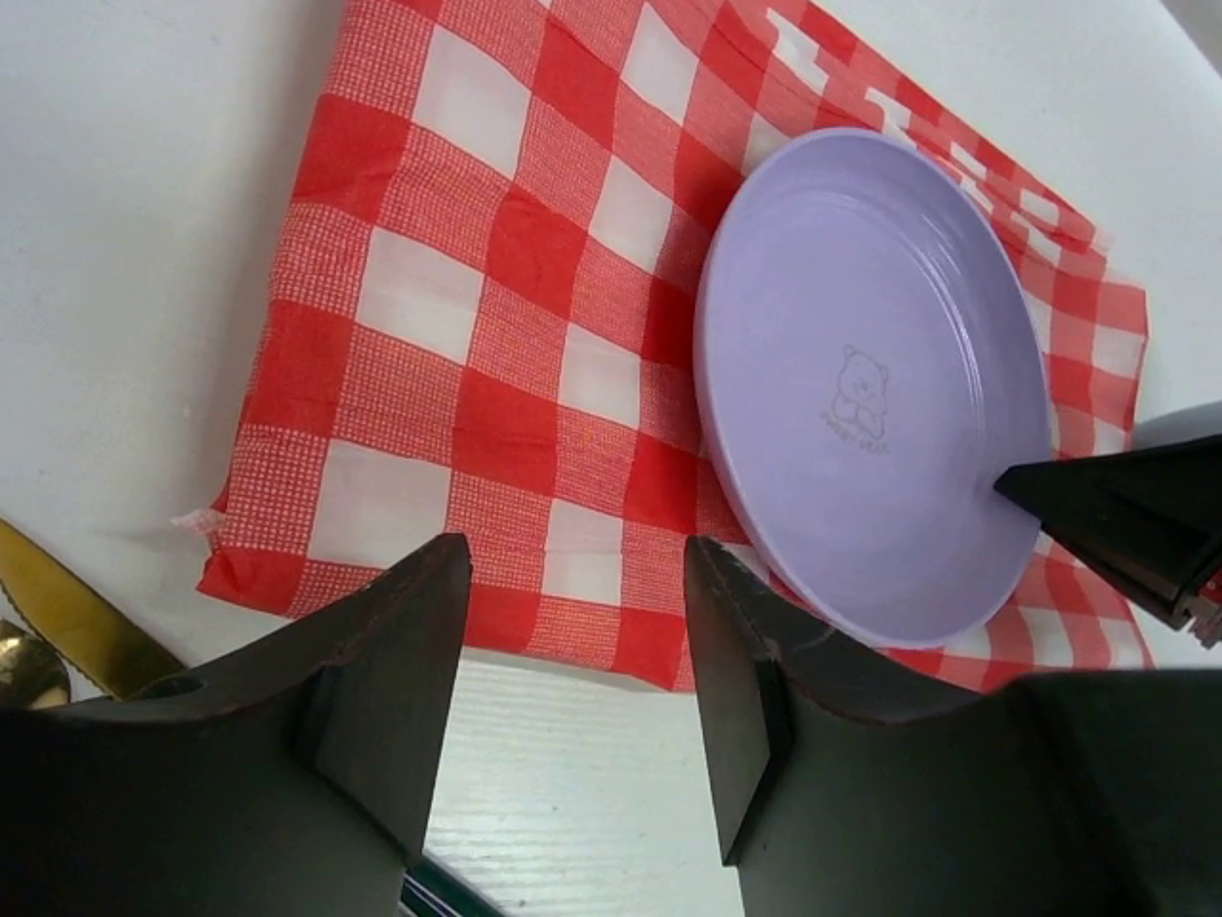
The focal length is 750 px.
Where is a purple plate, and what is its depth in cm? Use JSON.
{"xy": [871, 386], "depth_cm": 30.8}
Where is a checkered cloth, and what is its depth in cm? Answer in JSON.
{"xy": [524, 167], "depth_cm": 20.6}
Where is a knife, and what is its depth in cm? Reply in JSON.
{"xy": [65, 612], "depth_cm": 16.6}
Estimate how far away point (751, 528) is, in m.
0.23
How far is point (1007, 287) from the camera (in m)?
0.33
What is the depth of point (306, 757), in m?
0.07
